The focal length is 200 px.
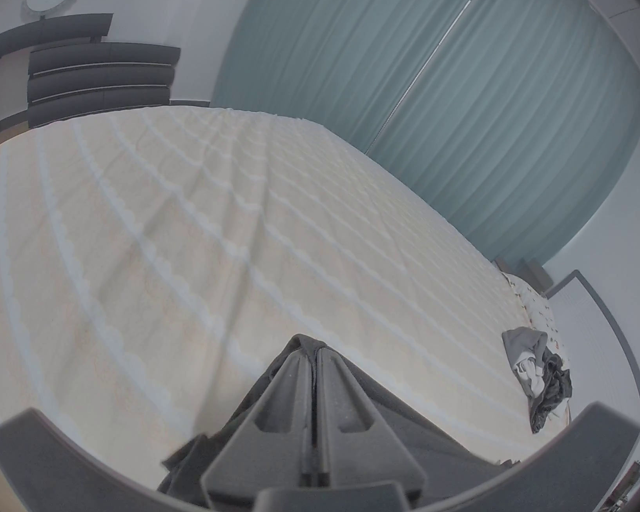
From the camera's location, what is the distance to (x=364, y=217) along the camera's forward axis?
473 mm

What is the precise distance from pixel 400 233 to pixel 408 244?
0.04m

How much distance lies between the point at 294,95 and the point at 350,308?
5.499 ft

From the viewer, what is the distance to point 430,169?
123.9cm

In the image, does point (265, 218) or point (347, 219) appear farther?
point (347, 219)

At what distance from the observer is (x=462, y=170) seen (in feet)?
3.80

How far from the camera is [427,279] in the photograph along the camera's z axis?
434 mm

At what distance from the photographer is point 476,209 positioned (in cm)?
123.3

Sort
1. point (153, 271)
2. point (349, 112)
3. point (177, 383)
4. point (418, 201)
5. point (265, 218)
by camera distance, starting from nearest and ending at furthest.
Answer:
1. point (177, 383)
2. point (153, 271)
3. point (265, 218)
4. point (418, 201)
5. point (349, 112)

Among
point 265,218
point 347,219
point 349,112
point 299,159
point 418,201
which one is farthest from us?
point 349,112

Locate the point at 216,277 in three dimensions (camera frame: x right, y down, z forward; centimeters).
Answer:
(-10.7, 2.3, 19.6)

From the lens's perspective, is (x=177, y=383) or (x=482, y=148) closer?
(x=177, y=383)

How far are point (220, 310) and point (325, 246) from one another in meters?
0.19

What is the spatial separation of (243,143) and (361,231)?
0.35 m

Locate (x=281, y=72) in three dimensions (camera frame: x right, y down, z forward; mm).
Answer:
(-290, -1425, 1220)

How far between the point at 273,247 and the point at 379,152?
4.433 ft

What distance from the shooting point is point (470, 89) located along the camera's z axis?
0.88 meters

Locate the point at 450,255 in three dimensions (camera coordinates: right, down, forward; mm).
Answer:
(462, 1, 655)

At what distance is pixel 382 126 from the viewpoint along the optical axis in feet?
3.99

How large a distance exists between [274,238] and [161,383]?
0.21 m

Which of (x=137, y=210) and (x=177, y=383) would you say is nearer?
(x=177, y=383)

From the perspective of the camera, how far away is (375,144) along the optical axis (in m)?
1.29

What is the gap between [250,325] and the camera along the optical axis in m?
0.18
